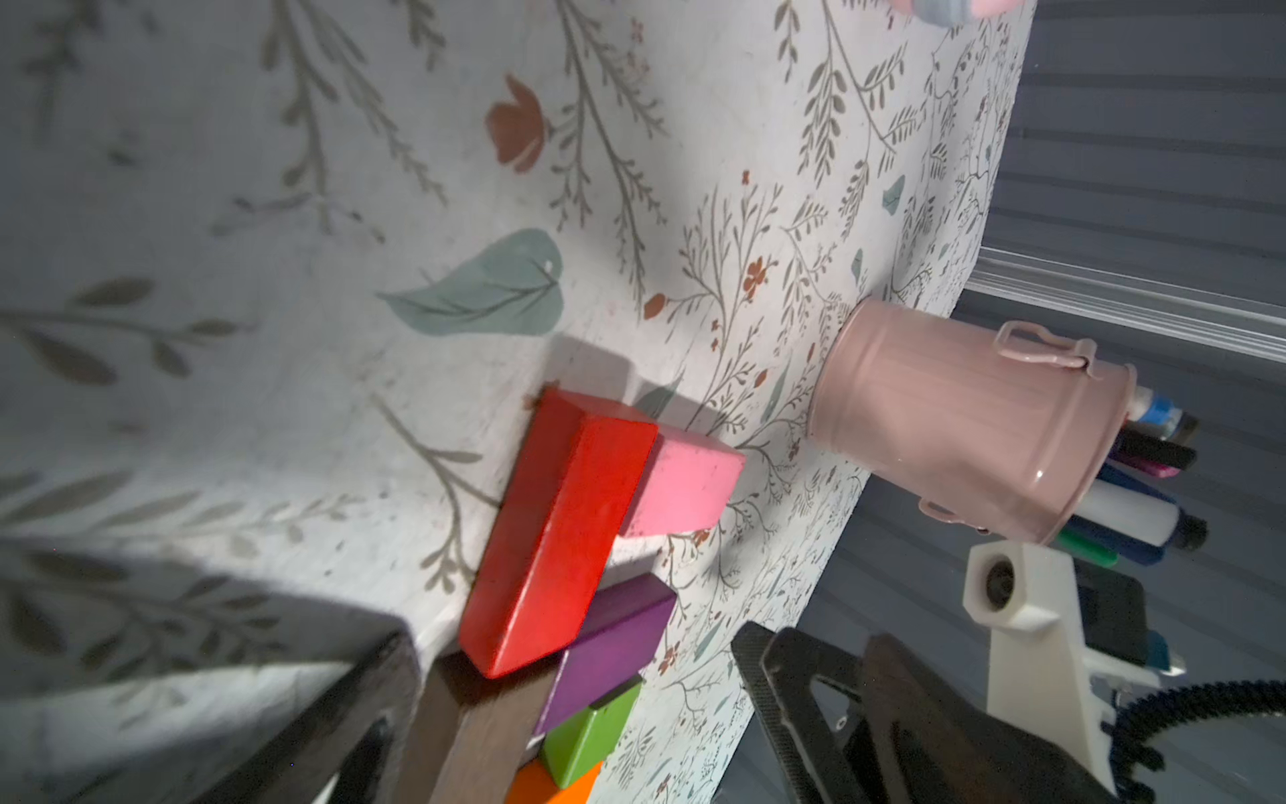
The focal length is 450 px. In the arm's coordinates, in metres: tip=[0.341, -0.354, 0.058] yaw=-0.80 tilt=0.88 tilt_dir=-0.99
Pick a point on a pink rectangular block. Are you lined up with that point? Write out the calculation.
Pink rectangular block: pixel (694, 467)
Spot straight below the gripper: (569, 591)
Gap right in the image ≈ 0.047 m
Gap up in the image ≈ 0.006 m
Image right, in the arm's axes = (cos(yaw), sin(yaw)) = (cos(-0.80), sin(-0.80)) = (0.697, -0.717)
Image up, in the arm's axes = (-sin(yaw), cos(yaw)) = (0.717, 0.697)
Move = gap right * image right + gap up * image up = 0.047 * (0.697, -0.717) + 0.006 * (0.717, 0.697) = (0.037, -0.030) m
New position = tip + move = (0.341, -0.354) + (0.037, -0.030) = (0.378, -0.384) m
Distance to move = sqrt(0.037^2 + (-0.030)^2) = 0.048 m
Lined up (within 0.02 m)? 0.048 >= 0.02, so no
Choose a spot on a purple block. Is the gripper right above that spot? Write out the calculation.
Purple block: pixel (613, 648)
Spot straight below the gripper: (569, 591)
Gap right in the image ≈ 0.013 m
Gap up in the image ≈ -0.043 m
Image right, in the arm's axes = (cos(yaw), sin(yaw)) = (cos(-0.80), sin(-0.80)) = (0.697, -0.717)
Image up, in the arm's axes = (-sin(yaw), cos(yaw)) = (0.717, 0.697)
Move = gap right * image right + gap up * image up = 0.013 * (0.697, -0.717) + (-0.043) * (0.717, 0.697) = (-0.022, -0.039) m
New position = tip + move = (0.341, -0.354) + (-0.022, -0.039) = (0.319, -0.393) m
Distance to move = sqrt((-0.022)^2 + (-0.039)^2) = 0.045 m
Lined up (within 0.02 m)? 0.045 >= 0.02, so no
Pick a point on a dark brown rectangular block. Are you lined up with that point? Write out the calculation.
Dark brown rectangular block: pixel (475, 715)
Spot straight below the gripper: (569, 591)
Gap right in the image ≈ -0.028 m
Gap up in the image ≈ -0.012 m
Image right, in the arm's axes = (cos(yaw), sin(yaw)) = (cos(-0.80), sin(-0.80)) = (0.697, -0.717)
Image up, in the arm's axes = (-sin(yaw), cos(yaw)) = (0.717, 0.697)
Move = gap right * image right + gap up * image up = -0.028 * (0.697, -0.717) + (-0.012) * (0.717, 0.697) = (-0.028, 0.012) m
New position = tip + move = (0.341, -0.354) + (-0.028, 0.012) = (0.313, -0.342) m
Distance to move = sqrt((-0.028)^2 + 0.012^2) = 0.030 m
Lined up (within 0.02 m)? 0.030 >= 0.02, so no
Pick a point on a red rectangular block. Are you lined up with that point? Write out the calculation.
Red rectangular block: pixel (587, 447)
Spot straight below the gripper: (569, 591)
Gap right in the image ≈ 0.009 m
Gap up in the image ≈ 0.036 m
Image right, in the arm's axes = (cos(yaw), sin(yaw)) = (cos(-0.80), sin(-0.80)) = (0.697, -0.717)
Image up, in the arm's axes = (-sin(yaw), cos(yaw)) = (0.717, 0.697)
Move = gap right * image right + gap up * image up = 0.009 * (0.697, -0.717) + 0.036 * (0.717, 0.697) = (0.032, 0.019) m
New position = tip + move = (0.341, -0.354) + (0.032, 0.019) = (0.373, -0.335) m
Distance to move = sqrt(0.032^2 + 0.019^2) = 0.037 m
Lined up (within 0.02 m)? 0.037 >= 0.02, so no
